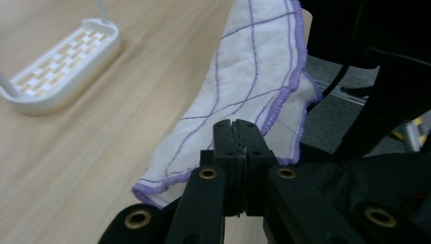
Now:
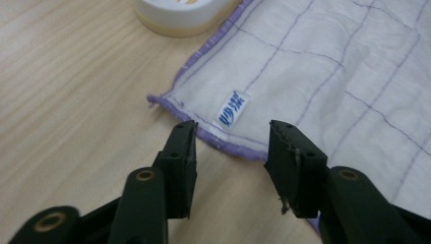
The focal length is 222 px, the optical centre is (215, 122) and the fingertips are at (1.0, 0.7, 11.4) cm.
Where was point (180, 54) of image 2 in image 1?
[47, 125]
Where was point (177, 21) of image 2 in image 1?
[37, 107]
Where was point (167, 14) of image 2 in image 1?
[28, 105]
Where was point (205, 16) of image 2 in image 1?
[57, 100]
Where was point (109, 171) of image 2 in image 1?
out of view
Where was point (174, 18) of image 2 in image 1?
[34, 106]
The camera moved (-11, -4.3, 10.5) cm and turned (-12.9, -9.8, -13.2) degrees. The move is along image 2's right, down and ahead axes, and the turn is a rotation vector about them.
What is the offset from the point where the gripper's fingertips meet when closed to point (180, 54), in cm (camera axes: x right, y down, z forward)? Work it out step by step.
In image 1: (47, 125)
Lens distortion: small
Corrected for the turn = (47, 125) rotated by (12.9, 9.8, 13.2) degrees = (104, 45)
Disparity in x = 104 - 180 = -76 px
Pixels from centre = 104 - 215 = -111 px
Depth = (focal length * move right - pixels from centre * move ahead) / disparity = (222 * (-11) - (-111) * 10.5) / (-76) = (-2442 - (-1165.5)) / (-76) = -1276.5 / (-76) = 16.8 cm
Right of the camera = (x - centre x) * depth / focal length = (180 - 215) * 16.8 / 222 = -2.6 cm
Down from the camera = (y - centre y) * depth / focal length = (54 - 122) * 16.8 / 222 = -5.1 cm
Offset = (right, down, depth) - fingertips = (-2.6, -5.1, 16.8) - (1.0, 0.7, 11.4) = (-3.6, -5.8, 5.4) cm
Between the fingers? no
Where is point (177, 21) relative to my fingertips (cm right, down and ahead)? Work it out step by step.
In image 1: (37, 107)
Lens distortion: small
Corrected for the turn = (37, 107) rotated by (12.9, 9.8, 13.2) degrees = (97, 25)
Disparity in x = 97 - 177 = -80 px
Pixels from centre = 97 - 215 = -118 px
Depth = (focal length * move right - pixels from centre * move ahead) / disparity = (222 * (-11) - (-118) * 10.5) / (-80) = (-2442 - (-1239)) / (-80) = -1203 / (-80) = 15.0 cm
Right of the camera = (x - centre x) * depth / focal length = (177 - 215) * 15.0 / 222 = -2.6 cm
Down from the camera = (y - centre y) * depth / focal length = (21 - 122) * 15.0 / 222 = -6.8 cm
Offset = (right, down, depth) - fingertips = (-2.6, -6.8, 15.0) - (1.0, 0.7, 11.4) = (-3.6, -7.5, 3.6) cm
Between the fingers? no
